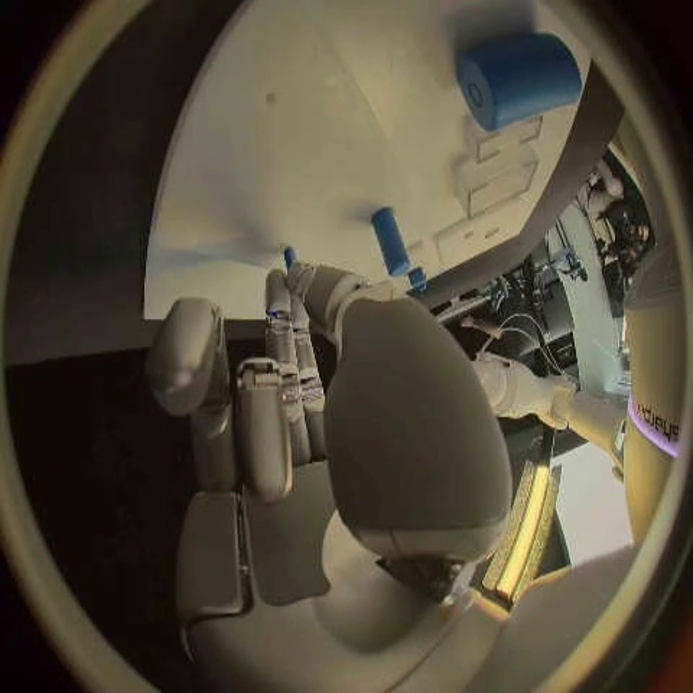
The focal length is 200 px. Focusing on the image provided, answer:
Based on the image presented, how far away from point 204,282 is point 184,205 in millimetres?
68

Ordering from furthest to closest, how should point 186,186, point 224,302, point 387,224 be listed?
point 224,302
point 387,224
point 186,186

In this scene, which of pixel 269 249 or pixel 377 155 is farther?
pixel 269 249

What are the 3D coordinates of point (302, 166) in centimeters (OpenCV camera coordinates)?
(-2.0, -7.4, 8.3)

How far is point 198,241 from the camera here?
0.093 meters

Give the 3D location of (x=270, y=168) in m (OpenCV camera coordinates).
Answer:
(-0.035, -0.070, 0.077)

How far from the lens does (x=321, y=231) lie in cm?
13.8

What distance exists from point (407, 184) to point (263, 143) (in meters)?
0.100

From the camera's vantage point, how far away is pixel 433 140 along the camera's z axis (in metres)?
0.085

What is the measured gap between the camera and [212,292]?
14.5cm

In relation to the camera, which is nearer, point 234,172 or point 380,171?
point 234,172

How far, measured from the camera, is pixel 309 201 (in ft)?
0.350

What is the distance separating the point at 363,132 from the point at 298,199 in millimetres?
48

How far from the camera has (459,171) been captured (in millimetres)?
107

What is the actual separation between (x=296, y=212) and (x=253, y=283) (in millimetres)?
78

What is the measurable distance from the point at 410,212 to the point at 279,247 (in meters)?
0.113

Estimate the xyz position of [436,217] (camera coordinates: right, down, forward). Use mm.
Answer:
(94, -102, 162)

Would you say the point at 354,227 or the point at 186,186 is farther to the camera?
the point at 354,227

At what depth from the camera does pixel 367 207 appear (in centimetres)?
13.0

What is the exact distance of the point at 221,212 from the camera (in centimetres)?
8.6

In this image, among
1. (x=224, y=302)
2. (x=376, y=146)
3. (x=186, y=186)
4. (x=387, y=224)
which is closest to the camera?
(x=186, y=186)

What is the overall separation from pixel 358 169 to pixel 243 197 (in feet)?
0.221

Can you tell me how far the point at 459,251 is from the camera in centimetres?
24.8
